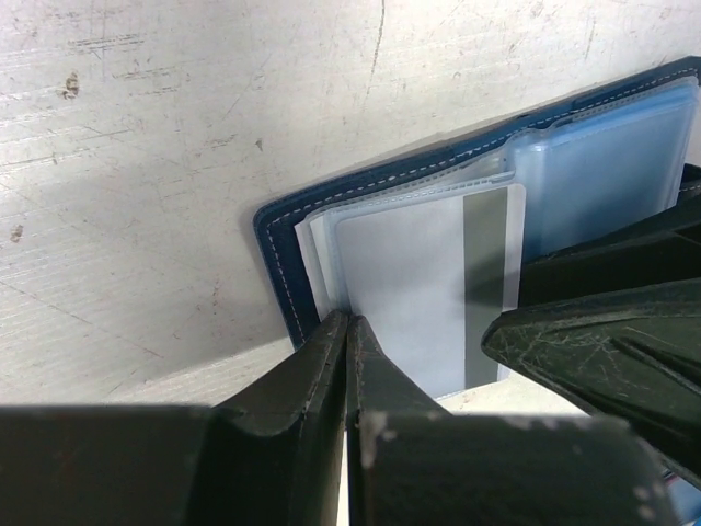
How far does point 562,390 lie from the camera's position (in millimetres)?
134

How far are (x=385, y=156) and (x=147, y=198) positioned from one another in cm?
6.0

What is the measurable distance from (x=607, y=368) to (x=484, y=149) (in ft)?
0.232

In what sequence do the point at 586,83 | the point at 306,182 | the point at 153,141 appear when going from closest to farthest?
the point at 153,141 < the point at 306,182 < the point at 586,83

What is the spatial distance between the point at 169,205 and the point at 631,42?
14.1 cm

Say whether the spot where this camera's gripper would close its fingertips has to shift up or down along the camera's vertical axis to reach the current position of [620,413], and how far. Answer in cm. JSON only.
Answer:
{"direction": "down", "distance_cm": 2.4}

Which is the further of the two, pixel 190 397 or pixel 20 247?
pixel 190 397

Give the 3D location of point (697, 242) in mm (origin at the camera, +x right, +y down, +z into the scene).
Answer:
(107, -6, 142)

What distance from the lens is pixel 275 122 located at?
0.110m

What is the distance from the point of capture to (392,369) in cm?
9.6

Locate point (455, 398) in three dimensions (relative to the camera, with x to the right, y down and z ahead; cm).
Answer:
(4.8, 6.2, 21.6)

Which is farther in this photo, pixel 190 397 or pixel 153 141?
pixel 190 397

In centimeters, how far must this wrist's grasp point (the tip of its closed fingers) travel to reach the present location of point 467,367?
5.5

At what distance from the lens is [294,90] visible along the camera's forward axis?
108mm

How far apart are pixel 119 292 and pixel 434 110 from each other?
0.093 metres

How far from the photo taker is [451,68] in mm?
121

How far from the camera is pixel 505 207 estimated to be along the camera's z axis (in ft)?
0.465

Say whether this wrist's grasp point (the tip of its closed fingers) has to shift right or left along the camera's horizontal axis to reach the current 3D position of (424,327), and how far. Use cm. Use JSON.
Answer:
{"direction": "right", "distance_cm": 2.6}

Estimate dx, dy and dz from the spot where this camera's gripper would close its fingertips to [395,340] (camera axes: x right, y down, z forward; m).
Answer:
(0.016, 0.007, 0.009)

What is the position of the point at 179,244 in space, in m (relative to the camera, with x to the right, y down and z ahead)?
(-0.042, -0.004, 0.118)

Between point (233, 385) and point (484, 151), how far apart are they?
0.347 feet

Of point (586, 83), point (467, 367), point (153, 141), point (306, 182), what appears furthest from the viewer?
point (467, 367)

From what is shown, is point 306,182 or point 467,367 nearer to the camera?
point 306,182

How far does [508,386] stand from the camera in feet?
0.764

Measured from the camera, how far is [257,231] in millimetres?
122

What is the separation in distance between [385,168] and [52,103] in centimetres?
7.6

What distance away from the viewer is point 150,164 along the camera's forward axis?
10.5 centimetres
